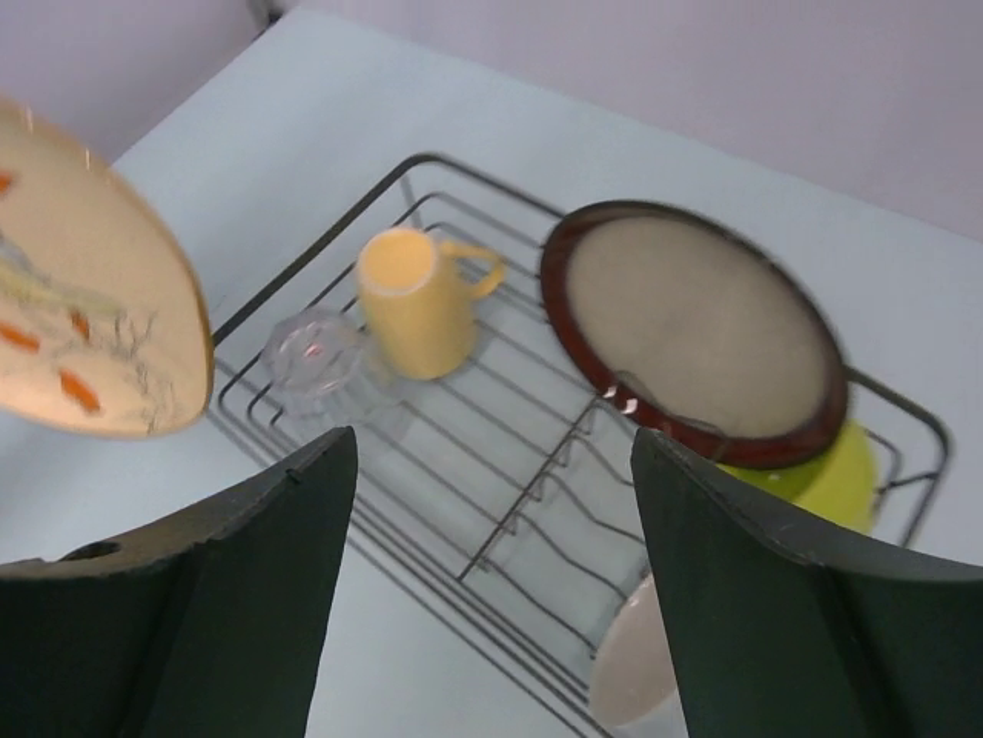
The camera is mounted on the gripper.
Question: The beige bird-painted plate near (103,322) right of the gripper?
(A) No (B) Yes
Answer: A

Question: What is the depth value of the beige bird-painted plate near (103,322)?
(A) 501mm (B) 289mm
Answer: B

